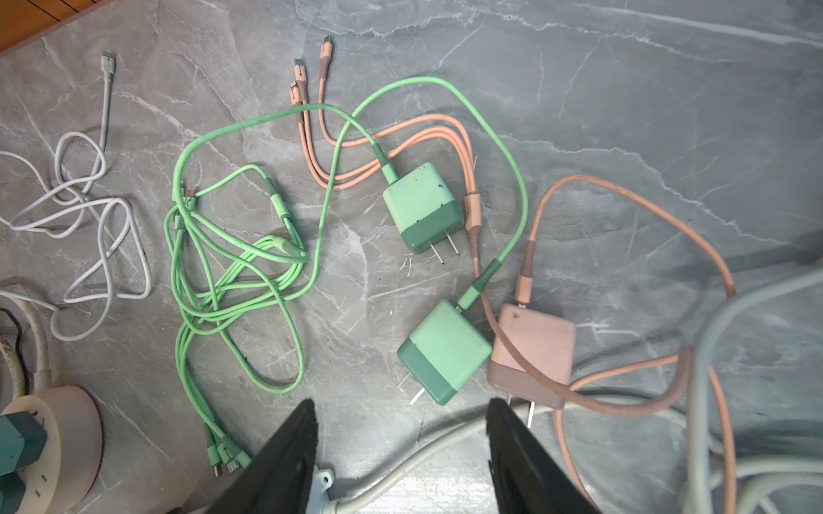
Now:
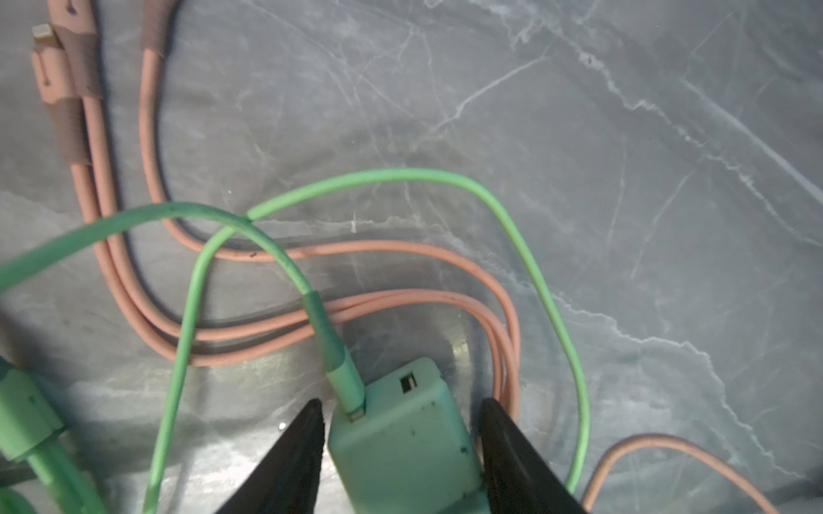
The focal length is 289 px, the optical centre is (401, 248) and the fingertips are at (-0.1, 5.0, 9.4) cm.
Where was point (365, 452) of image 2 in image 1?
[397, 190]
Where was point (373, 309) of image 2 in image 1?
[403, 148]
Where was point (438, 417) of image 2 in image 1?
[426, 172]
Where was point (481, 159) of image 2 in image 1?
[454, 80]
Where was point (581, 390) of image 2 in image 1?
[520, 180]
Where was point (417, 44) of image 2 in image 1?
[418, 43]
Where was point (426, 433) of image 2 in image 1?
[422, 179]
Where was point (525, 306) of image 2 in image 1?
[487, 144]
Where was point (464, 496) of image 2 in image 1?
[442, 205]
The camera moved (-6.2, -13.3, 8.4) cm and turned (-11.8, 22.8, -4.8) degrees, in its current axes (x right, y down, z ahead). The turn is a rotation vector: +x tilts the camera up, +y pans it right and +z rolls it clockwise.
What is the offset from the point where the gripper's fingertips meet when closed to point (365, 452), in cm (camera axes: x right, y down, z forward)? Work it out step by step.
In image 1: (397, 190)
Lens distortion: small
Without the rotation = (397, 190) rotated by (11.8, -22.8, 4.8) degrees = (279, 110)
Disparity in y = 110 - 452 = -342 px
Pixels from centre = 110 - 248 = -138 px
Depth = (focal length · move down - pixels from centre · move ahead) / disparity = (289 · (-13.3) - (-138) · 8.4) / (-342) = (-3843.7 - (-1159.2)) / (-342) = -2684.5 / (-342) = 7.8 cm
Right of the camera ≈ -1.0 cm
Down from the camera ≈ 5.2 cm
From the fingertips = (right, down, depth) - fingertips = (-1.0, 5.2, 7.8) - (-0.1, 5.0, 9.4) = (-0.9, 0.2, -1.6) cm
Between the fingers? yes
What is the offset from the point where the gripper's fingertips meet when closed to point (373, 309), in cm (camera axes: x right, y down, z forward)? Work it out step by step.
In image 1: (403, 148)
Lens distortion: small, but non-square pixels can throw off triangulation
Depth ≈ 9.9 cm
Right of the camera ≈ -0.9 cm
Down from the camera ≈ 1.9 cm
From the fingertips = (right, down, depth) - fingertips = (-0.9, 1.9, 9.9) - (-0.1, 5.0, 9.4) = (-0.8, -3.1, 0.5) cm
Between the fingers? no
